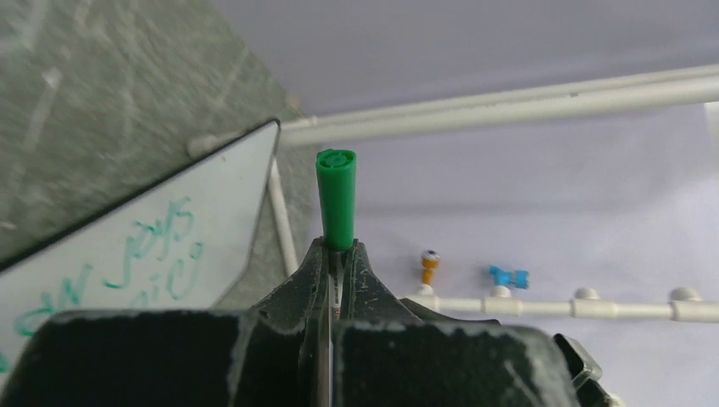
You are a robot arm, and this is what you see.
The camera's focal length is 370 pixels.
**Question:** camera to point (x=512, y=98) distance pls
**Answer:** Approx. 75.2 cm

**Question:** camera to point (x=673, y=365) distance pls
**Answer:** Approx. 67.2 cm

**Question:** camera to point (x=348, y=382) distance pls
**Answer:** Approx. 3.2 cm

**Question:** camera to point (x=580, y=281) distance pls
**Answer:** Approx. 76.2 cm

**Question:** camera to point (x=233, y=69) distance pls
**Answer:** Approx. 68.9 cm

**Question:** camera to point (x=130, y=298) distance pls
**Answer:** Approx. 33.1 cm

